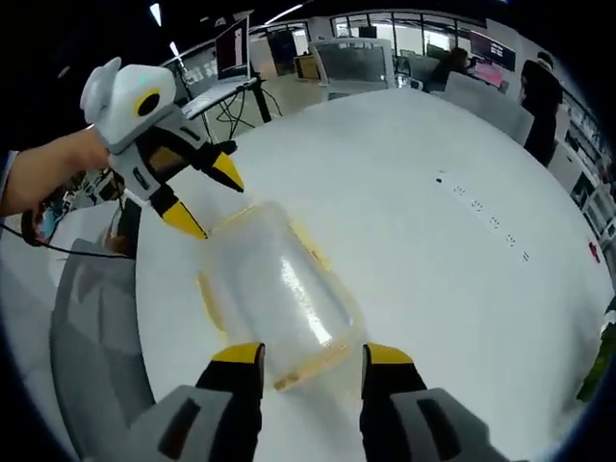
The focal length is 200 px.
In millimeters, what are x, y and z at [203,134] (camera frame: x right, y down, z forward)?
(-112, -120, 170)

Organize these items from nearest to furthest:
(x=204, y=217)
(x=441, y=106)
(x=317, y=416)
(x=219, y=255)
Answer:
(x=317, y=416), (x=219, y=255), (x=204, y=217), (x=441, y=106)

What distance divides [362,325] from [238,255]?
193 millimetres

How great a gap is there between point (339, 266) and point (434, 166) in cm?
27.9

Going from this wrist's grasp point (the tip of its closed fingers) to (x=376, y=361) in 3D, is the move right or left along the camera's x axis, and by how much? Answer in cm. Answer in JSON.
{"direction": "right", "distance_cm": 2.2}

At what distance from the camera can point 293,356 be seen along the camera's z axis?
0.20 m

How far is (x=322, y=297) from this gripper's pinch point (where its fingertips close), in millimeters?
101

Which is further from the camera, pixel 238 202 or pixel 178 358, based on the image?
pixel 238 202

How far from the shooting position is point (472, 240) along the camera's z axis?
22.5 cm

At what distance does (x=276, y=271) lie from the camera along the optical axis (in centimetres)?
25.7

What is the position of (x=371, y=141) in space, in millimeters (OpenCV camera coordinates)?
(134, -227, 382)

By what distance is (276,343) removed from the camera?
0.683ft

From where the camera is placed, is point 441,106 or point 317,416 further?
point 441,106

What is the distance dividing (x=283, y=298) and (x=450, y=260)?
0.726ft

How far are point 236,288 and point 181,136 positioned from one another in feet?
0.65

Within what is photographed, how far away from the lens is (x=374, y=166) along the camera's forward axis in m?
0.33

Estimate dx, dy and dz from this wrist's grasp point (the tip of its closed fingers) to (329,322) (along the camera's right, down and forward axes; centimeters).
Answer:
(1.1, 2.8, 8.4)

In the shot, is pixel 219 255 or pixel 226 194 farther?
pixel 226 194

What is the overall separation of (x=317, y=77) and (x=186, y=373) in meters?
4.60

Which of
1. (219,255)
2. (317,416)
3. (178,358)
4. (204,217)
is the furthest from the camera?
(204,217)

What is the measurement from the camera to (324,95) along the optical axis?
998 mm

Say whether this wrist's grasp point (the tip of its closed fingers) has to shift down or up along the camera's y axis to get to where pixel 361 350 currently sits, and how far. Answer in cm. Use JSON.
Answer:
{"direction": "down", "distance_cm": 5.4}

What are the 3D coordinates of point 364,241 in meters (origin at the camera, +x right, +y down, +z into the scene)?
(0.072, -0.008, 0.258)

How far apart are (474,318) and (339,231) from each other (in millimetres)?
216

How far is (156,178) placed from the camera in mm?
141

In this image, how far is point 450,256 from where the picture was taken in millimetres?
221

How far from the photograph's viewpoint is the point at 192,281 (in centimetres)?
27.2
